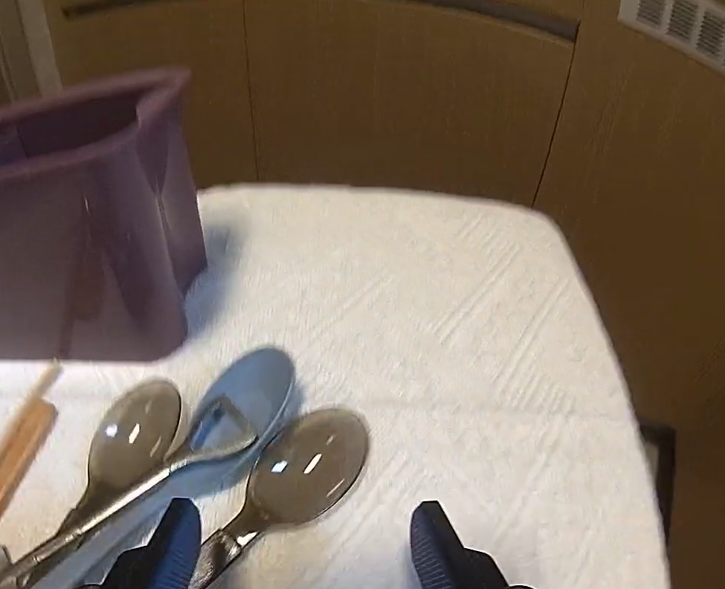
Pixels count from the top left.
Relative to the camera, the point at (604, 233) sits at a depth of 56.2 cm.
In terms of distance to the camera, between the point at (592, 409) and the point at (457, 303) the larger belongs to the point at (457, 303).
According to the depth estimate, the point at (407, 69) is 54.7 cm from the camera.
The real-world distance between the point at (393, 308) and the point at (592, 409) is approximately 10.7 cm.
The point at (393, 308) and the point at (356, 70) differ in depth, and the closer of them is the point at (393, 308).
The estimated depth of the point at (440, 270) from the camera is 24.6 cm.
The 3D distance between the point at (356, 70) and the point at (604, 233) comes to 39.1 cm.
